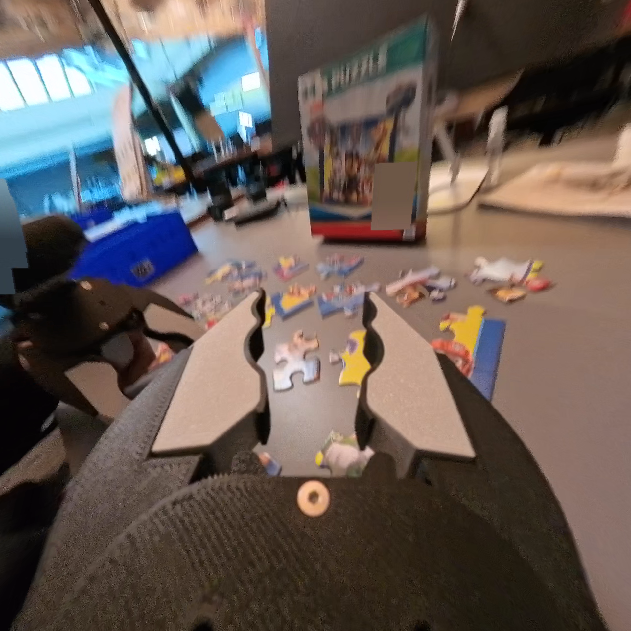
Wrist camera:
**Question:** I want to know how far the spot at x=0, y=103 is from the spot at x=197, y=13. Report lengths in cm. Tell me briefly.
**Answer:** Straight line: 330.0 centimetres.

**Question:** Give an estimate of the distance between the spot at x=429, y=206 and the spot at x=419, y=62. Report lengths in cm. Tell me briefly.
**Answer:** My estimate is 18.6 centimetres.

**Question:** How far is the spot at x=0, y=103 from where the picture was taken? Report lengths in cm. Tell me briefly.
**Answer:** About 383.6 centimetres.

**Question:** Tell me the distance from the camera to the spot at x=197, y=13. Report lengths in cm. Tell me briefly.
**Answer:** Its depth is about 441.3 centimetres.

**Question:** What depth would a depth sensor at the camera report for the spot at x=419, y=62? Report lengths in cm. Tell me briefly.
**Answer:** 27.3 centimetres or so.

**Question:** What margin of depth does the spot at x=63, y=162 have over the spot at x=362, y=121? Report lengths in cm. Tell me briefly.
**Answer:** Roughly 387.5 centimetres.

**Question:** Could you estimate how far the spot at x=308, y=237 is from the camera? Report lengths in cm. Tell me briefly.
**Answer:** About 48.8 centimetres.

